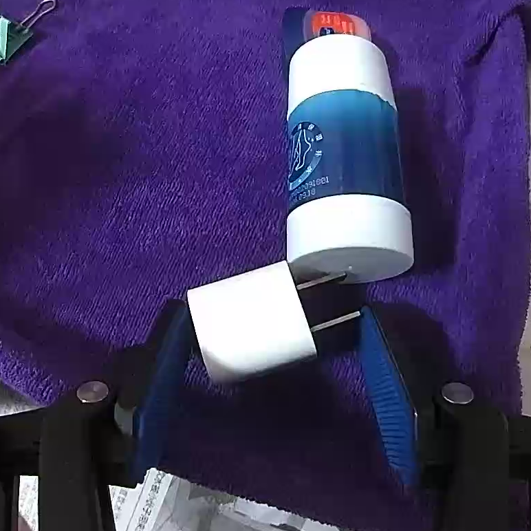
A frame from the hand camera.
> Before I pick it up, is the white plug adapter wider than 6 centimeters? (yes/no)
No
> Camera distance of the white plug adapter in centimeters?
~10.3 centimeters
